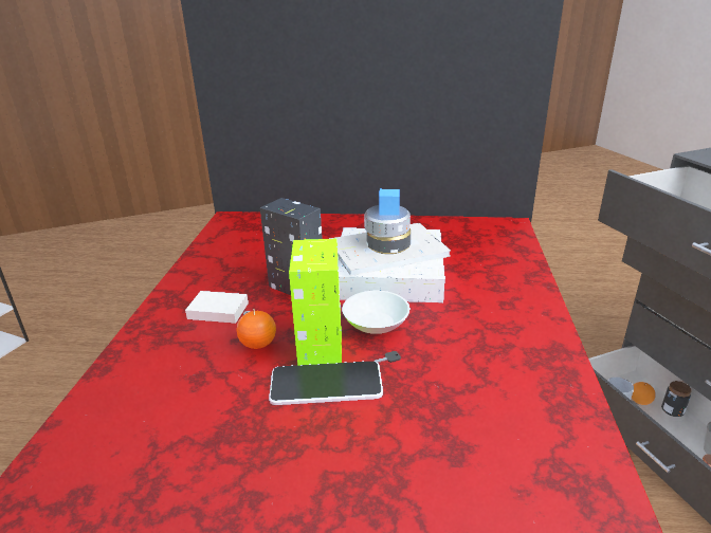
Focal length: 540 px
Along the viewing direction, how far away is the can at pixel x=386, y=223?
977 millimeters

Along the viewing direction, how far away is the phone at pixel x=325, y=383?
788 millimeters

Along the viewing direction, how far away is the box at pixel x=315, y=300?
775 millimeters

Along the viewing direction, how far away is the surface at x=414, y=212?
1335 millimeters

Along the viewing direction, how far away is the surface at x=368, y=270?
980 millimeters

Along the viewing direction, how far away is the surface at x=411, y=28?
1134 millimeters

